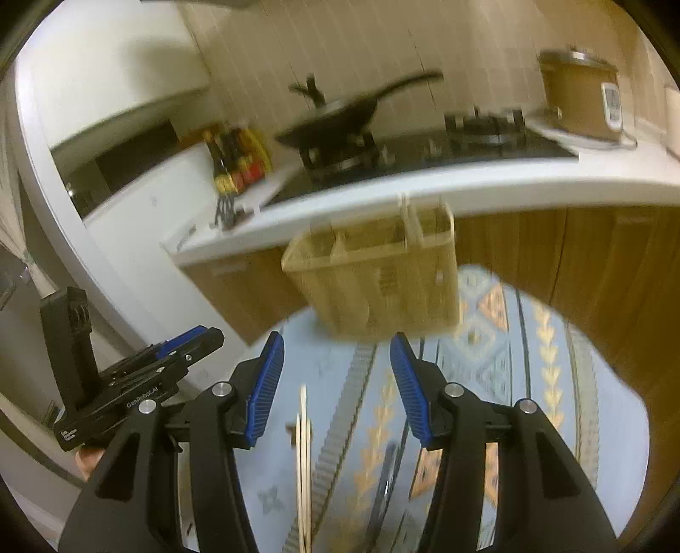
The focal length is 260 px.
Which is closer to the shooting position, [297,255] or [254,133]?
[297,255]

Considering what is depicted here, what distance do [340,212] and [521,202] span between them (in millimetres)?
310

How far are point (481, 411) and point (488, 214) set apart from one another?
404 mm

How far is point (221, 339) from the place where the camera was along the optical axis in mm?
206

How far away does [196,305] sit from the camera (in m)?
0.76

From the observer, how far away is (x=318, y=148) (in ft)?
2.06

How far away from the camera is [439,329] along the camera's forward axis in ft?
0.99

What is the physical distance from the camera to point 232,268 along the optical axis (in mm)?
648

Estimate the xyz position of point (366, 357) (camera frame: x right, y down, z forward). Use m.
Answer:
(0.037, 0.105, 0.329)

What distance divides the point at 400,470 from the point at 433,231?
261mm

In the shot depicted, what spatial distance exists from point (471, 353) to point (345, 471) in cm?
19.5

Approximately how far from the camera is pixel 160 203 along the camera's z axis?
2.147 feet

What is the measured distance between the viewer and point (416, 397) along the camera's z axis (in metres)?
0.08

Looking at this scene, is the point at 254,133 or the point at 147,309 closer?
the point at 147,309

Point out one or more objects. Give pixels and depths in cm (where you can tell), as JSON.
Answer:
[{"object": "dark metal utensil", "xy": [385, 485], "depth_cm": 19.7}, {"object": "brown rice cooker", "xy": [580, 94]}]

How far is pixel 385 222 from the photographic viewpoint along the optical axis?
0.966 feet

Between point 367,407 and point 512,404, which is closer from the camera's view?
point 512,404

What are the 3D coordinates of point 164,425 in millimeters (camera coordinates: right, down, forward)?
(-55, 47, 59)
